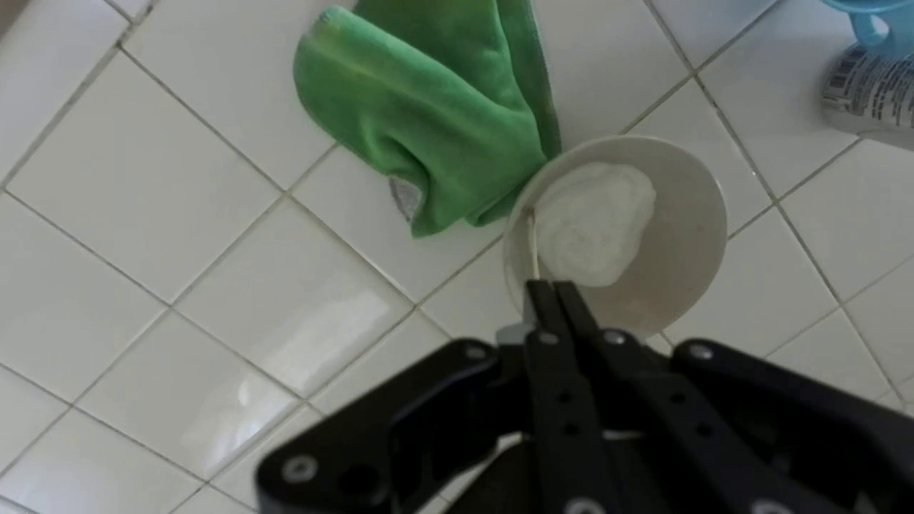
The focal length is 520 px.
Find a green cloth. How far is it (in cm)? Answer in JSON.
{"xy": [420, 70], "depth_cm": 26.1}
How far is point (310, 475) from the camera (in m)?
0.084
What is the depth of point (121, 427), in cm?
37.8
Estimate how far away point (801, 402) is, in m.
0.102
